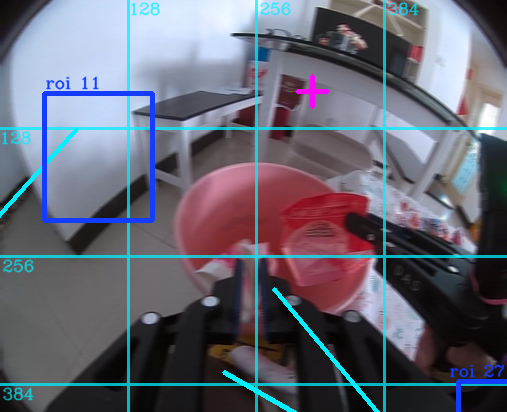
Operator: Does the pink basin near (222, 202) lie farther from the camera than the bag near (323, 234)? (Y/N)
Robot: Y.
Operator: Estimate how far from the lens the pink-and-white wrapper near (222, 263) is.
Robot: 5.2 inches.
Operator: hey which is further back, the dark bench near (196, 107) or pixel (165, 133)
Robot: Pixel (165, 133).
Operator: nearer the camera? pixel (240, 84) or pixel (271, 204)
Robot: Pixel (271, 204).
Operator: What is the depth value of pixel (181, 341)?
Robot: 2.2 inches.
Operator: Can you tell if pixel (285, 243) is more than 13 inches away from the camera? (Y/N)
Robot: N.
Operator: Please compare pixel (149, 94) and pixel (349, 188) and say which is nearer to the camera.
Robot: Pixel (349, 188).
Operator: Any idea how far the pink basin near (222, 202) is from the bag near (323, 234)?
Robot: 6.4 inches.
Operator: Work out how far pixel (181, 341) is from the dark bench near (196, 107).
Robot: 33.3 inches.
